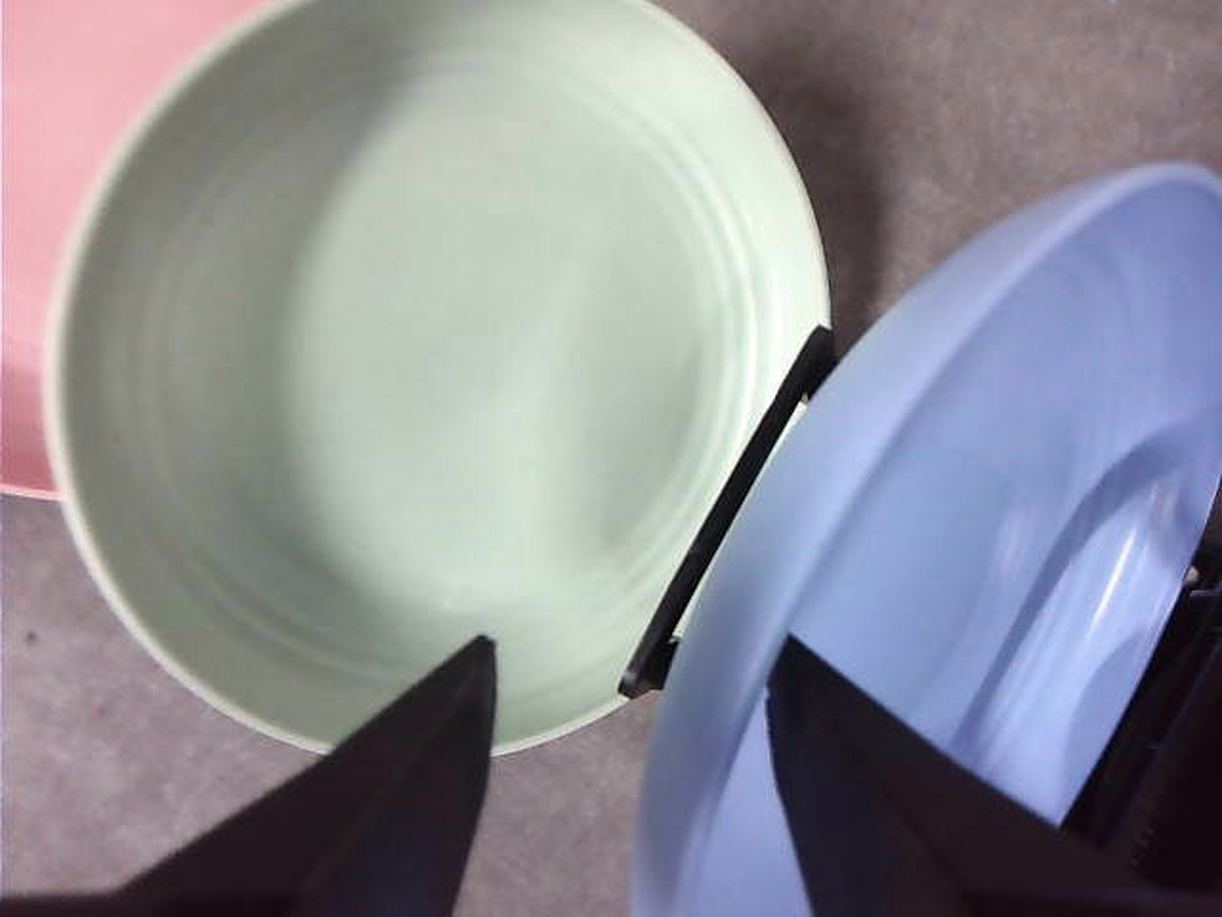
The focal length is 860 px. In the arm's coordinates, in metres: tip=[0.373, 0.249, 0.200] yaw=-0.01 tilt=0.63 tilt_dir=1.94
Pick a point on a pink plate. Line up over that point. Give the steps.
Pink plate: pixel (86, 62)
Spot straight below the gripper: (753, 649)
Offset right in the picture ≈ -0.196 m
Offset up in the picture ≈ 0.177 m
Picture right, in the arm's axes = (cos(yaw), sin(yaw)) = (cos(-0.01), sin(-0.01)) = (1.000, -0.010)
Picture up, in the arm's axes = (-sin(yaw), cos(yaw)) = (0.010, 1.000)
Move = offset right * picture right + offset up * picture up = -0.196 * (1.000, -0.010) + 0.177 * (0.010, 1.000) = (-0.194, 0.179) m
Goal = tip + move = (0.373, 0.249) + (-0.194, 0.179) = (0.179, 0.428) m
Distance to move = sqrt((-0.194)^2 + 0.179^2) = 0.264 m
Lined up before moving (within 0.02 m)? 0.264 >= 0.02, so no
